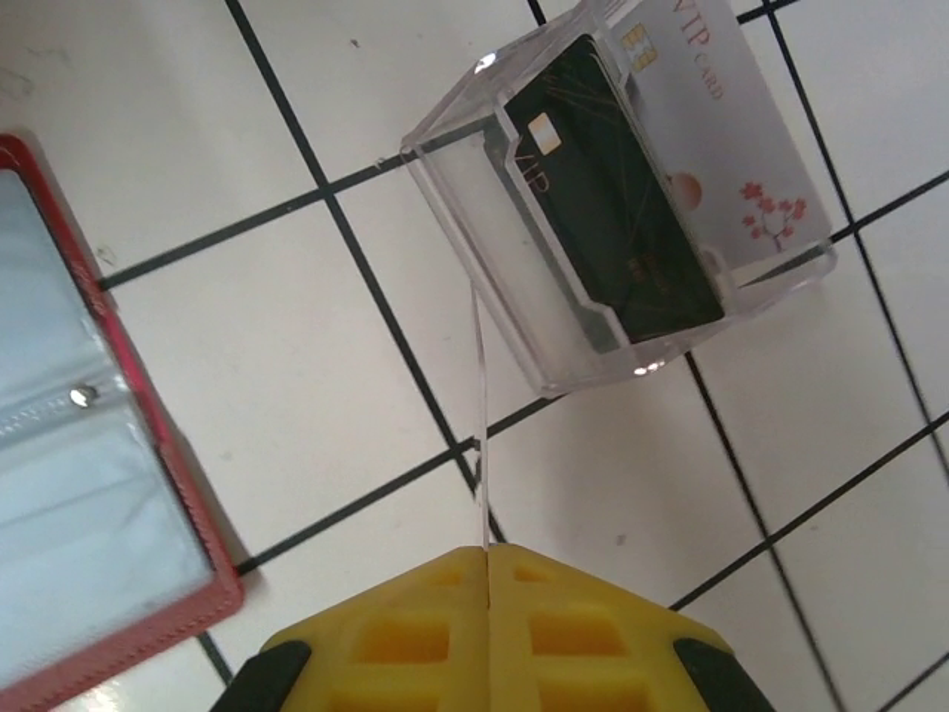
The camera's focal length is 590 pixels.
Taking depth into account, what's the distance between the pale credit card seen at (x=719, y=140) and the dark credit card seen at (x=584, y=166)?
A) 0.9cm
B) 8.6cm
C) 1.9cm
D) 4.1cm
D
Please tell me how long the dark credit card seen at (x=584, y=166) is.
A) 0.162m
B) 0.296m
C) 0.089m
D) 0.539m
C
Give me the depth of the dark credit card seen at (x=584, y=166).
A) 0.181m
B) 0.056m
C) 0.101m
A
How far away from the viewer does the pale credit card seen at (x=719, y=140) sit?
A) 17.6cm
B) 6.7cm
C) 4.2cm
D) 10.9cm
A
